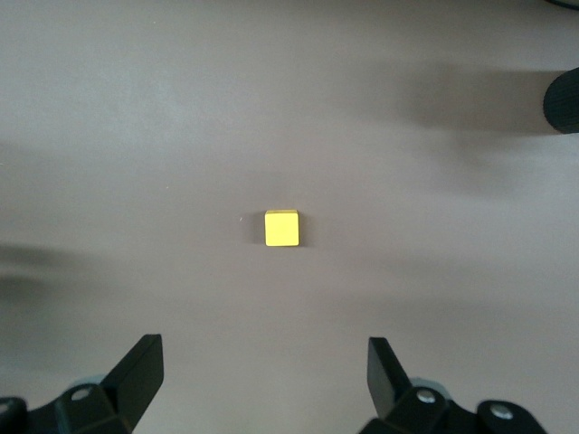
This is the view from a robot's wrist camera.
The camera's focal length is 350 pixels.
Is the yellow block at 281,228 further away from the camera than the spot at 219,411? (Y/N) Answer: N
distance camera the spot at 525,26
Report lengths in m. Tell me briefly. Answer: The scene depth at the spot at 525,26 is 0.525m.
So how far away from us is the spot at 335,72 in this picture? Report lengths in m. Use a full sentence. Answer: Along the camera's viewing axis, the spot at 335,72 is 0.540m out.
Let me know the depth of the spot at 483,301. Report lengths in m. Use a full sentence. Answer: The image puts the spot at 483,301 at a depth of 0.591m.
